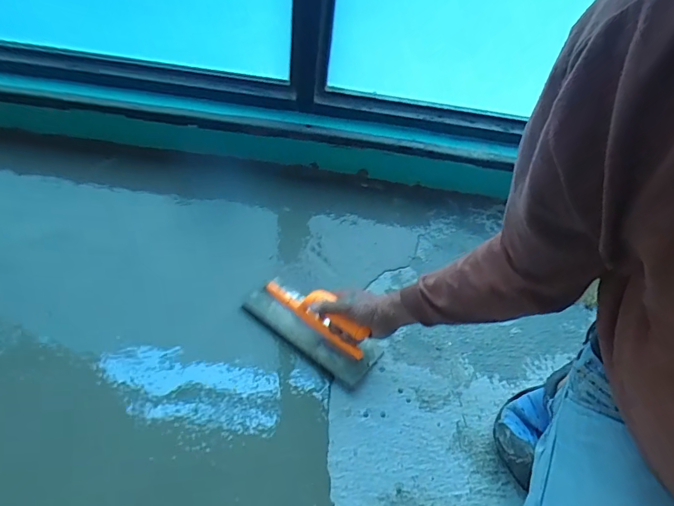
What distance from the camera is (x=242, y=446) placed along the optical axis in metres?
0.644

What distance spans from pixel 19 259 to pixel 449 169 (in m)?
1.382

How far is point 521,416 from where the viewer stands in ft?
2.253

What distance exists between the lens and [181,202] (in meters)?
1.107

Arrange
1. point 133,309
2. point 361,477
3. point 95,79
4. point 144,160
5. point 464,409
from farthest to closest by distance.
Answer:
point 133,309 → point 144,160 → point 95,79 → point 464,409 → point 361,477

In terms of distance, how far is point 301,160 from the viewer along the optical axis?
1.025 metres

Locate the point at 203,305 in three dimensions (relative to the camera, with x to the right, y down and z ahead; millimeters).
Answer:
(-440, 173, 1391)

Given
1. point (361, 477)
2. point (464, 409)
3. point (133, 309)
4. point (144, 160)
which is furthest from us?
point (133, 309)

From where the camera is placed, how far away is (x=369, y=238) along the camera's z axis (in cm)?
100.9

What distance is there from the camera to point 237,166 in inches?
40.81

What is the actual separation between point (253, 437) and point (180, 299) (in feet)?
2.680

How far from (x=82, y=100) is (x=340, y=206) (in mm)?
652

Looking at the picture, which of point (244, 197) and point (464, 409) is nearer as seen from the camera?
point (464, 409)

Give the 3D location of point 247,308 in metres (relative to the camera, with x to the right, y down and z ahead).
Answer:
(-0.165, 0.102, 0.780)

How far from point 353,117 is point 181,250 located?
0.634 meters

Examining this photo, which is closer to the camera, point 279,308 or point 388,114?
point 279,308

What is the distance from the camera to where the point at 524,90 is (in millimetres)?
1533

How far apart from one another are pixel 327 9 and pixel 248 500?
1.181 meters

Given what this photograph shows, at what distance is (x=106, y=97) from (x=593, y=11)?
103.7 centimetres

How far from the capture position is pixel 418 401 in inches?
28.03

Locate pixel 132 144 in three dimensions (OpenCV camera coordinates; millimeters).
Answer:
(-500, -264, 1030)

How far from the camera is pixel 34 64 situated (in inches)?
39.20

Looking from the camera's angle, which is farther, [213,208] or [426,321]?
[213,208]
